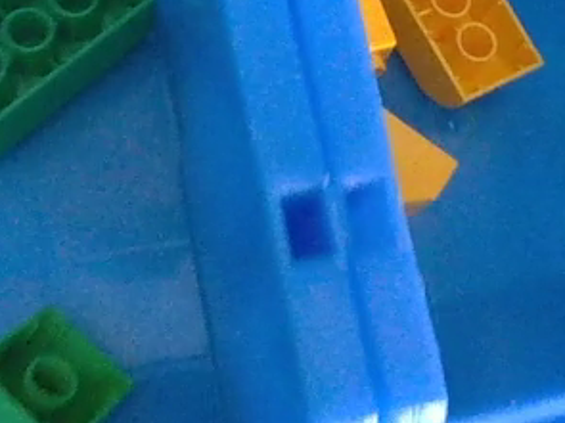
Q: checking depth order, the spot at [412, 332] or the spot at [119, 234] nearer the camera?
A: Comparing the spot at [412, 332] with the spot at [119, 234], the nearer to the camera is the spot at [412, 332].
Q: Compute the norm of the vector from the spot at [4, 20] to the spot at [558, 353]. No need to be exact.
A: The spot at [4, 20] and the spot at [558, 353] sit about 19 centimeters from each other.
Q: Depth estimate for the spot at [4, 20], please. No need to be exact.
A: The camera sees the spot at [4, 20] at a depth of 20 centimeters.
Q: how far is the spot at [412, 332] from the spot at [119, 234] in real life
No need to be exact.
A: The vector from the spot at [119, 234] to the spot at [412, 332] has a length of 13 centimeters.
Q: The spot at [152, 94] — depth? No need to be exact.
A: The spot at [152, 94] has a depth from the camera of 23 centimeters.
